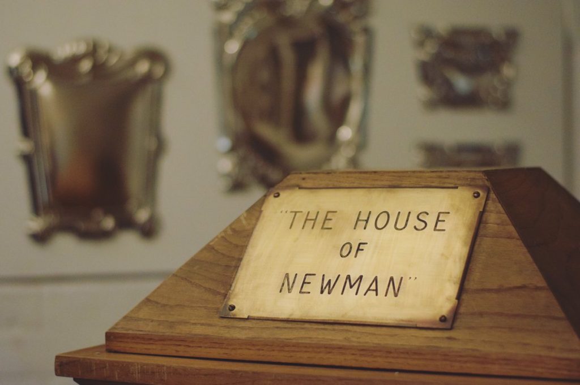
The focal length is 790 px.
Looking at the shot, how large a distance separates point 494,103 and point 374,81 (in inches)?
26.0

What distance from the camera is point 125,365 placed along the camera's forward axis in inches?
53.9

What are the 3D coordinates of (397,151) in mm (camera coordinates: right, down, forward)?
(568, -216, 4184)

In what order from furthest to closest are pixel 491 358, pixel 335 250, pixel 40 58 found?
pixel 40 58
pixel 335 250
pixel 491 358

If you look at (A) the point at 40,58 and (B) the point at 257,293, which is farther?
(A) the point at 40,58

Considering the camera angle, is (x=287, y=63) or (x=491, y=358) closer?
(x=491, y=358)

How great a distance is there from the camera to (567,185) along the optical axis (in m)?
4.23

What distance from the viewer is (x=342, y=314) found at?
4.22 ft

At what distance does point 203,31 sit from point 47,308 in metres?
1.62

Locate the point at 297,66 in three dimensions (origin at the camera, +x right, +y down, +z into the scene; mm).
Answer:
(38, -670, 4195)

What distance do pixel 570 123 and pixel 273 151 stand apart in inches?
63.4

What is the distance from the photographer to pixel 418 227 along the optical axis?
1339 mm

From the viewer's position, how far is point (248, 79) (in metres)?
4.15

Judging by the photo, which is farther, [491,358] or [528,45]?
[528,45]

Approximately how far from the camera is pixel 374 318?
126cm

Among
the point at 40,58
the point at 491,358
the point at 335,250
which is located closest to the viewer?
the point at 491,358

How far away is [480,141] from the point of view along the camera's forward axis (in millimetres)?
4250

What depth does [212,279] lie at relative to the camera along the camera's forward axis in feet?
4.77

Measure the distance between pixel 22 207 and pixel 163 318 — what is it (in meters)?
2.86

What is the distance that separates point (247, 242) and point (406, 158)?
2793mm

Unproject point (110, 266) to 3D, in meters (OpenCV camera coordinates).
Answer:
(-0.93, 0.39, 4.11)

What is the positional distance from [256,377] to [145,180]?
2.95 meters

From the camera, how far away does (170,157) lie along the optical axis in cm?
412
